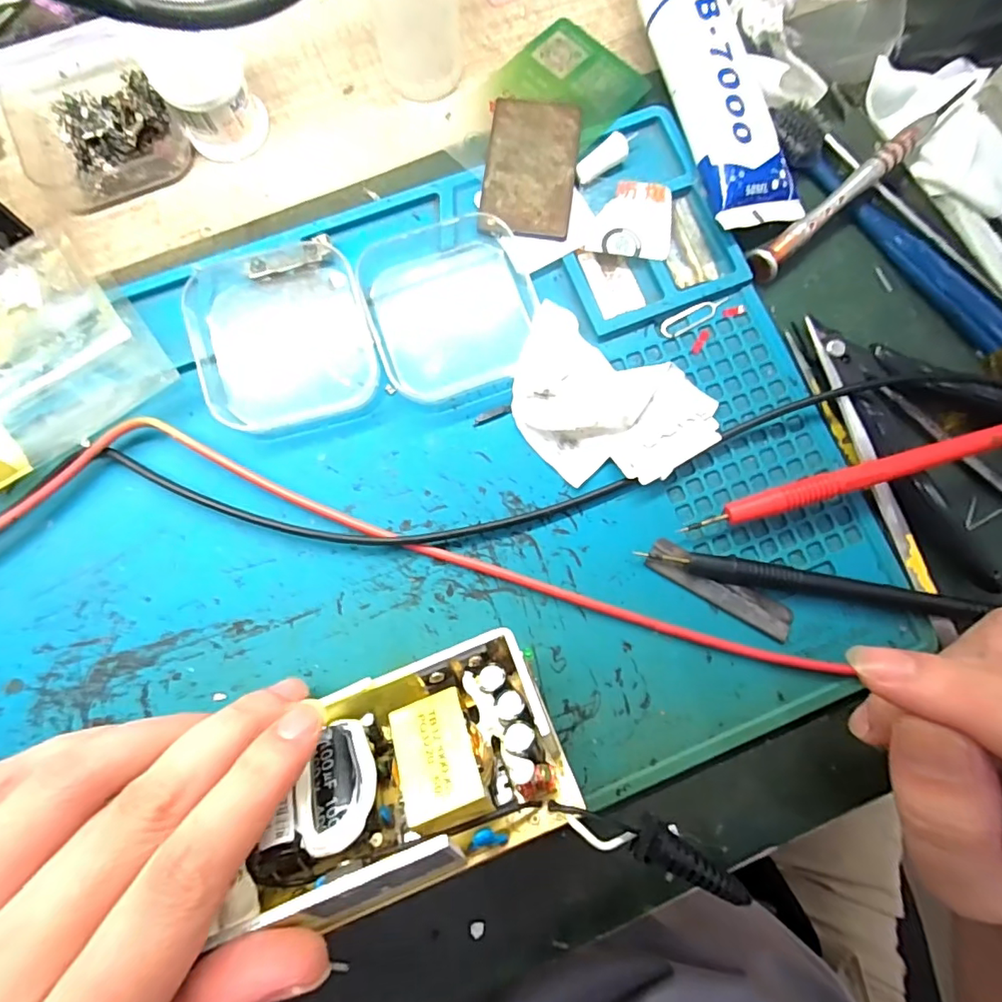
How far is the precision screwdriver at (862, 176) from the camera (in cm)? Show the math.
Edges: (753, 275), (973, 79)
Actual span across the view ≈ 12.1 cm
Span in pixels = √((973 − 753)² + (275 − 79)²) = 295 px
Focal length ≈ 530 px
Distance from the camera = focal length × actual span ÷ span in pixels = 530 × 12.1 ÷ 295 = 21.7 cm
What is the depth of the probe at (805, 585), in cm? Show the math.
Edges: (647, 555), (988, 612)
Actual span across the view ≈ 12.8 cm
Span in pixels = √((988 − 647)² + (612 − 555)²) = 346 px
Distance from the camera = focal length × actual span ÷ span in pixels = 530 × 12.8 ÷ 346 = 19.6 cm
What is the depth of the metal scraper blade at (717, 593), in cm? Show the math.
Edges: (651, 551), (790, 628)
Actual span across the view ≈ 5.9 cm
Span in pixels = √((790 − 651)² + (628 − 551)²) = 159 px
Distance from the camera = focal length × actual span ÷ span in pixels = 530 × 5.9 ÷ 159 = 19.7 cm
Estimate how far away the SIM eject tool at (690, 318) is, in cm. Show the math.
Edges: (660, 334), (721, 302)
Actual span across the view ≈ 2.8 cm
Span in pixels = √((721 − 660)² + (334 − 302)²) = 69 px
Distance from the camera = focal length × actual span ÷ span in pixels = 530 × 2.8 ÷ 69 = 21.5 cm
